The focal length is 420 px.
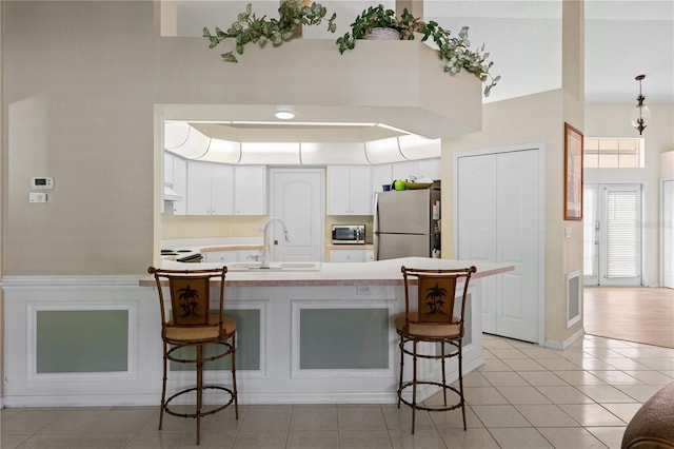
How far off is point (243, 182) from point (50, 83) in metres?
3.37

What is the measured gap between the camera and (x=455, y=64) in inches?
121

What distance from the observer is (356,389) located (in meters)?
2.95

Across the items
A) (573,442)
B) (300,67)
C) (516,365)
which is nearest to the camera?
(573,442)

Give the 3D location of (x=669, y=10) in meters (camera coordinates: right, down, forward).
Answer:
(3.40, -2.19, 4.29)

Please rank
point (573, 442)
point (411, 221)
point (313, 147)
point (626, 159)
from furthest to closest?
point (626, 159)
point (313, 147)
point (411, 221)
point (573, 442)

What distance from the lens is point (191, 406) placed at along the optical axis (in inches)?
114

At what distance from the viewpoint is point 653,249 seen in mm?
7719

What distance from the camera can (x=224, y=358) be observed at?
292cm

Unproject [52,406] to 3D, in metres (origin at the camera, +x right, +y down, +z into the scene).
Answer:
(-1.94, 1.24, 2.85)

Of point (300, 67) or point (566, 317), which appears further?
point (566, 317)

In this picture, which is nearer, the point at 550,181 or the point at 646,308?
the point at 550,181

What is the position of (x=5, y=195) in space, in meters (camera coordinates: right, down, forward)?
(-2.23, -0.20, 2.83)

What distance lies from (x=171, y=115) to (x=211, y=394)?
203 cm

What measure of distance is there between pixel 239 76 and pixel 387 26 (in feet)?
3.54

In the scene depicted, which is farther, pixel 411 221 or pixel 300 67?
pixel 411 221

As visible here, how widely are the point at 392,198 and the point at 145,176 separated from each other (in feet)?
10.5

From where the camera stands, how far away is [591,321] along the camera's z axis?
5.32m

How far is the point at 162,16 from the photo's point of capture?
9.73 feet

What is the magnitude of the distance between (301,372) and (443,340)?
3.42 feet

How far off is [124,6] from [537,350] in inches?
180

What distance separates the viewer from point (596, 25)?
4613 mm

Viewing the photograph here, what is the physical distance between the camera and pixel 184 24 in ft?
14.0
